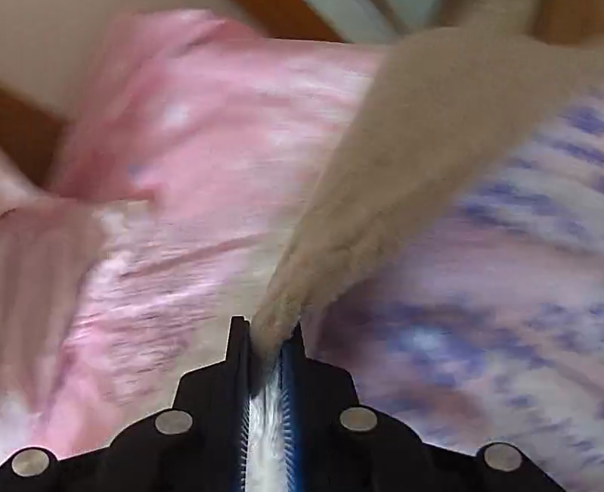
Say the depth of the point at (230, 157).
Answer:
Roughly 21.8 centimeters from the viewpoint.
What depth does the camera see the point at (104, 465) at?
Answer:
About 6.4 centimeters from the camera.
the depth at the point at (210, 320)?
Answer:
Estimated at 18.9 centimeters.
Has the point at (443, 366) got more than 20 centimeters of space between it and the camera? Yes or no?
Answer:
no
